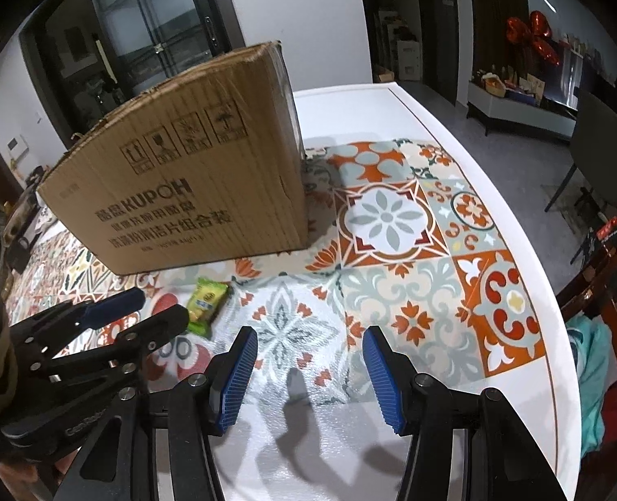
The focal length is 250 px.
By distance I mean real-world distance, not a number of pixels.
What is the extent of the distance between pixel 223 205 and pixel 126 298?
4.07 inches

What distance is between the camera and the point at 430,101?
2.06m

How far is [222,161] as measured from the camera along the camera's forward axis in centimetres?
13.4

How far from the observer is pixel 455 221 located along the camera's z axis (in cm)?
20.0

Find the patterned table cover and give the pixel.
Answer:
[392,243]

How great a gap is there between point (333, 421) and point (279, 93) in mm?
209

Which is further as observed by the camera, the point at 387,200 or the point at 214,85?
the point at 387,200

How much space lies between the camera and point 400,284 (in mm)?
175

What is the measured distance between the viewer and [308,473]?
107 millimetres

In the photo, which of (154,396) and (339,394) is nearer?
(154,396)

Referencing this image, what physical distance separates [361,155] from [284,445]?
29.7cm

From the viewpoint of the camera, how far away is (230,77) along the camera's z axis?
9.5 cm

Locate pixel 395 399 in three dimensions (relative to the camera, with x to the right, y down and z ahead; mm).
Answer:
(29, 49, 70)

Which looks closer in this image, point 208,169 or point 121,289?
point 208,169

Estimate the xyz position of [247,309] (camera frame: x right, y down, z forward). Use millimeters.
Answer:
(-47, 45, 186)

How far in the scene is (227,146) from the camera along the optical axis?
12.6 centimetres

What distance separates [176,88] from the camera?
94 millimetres

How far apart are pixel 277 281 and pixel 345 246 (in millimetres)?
62
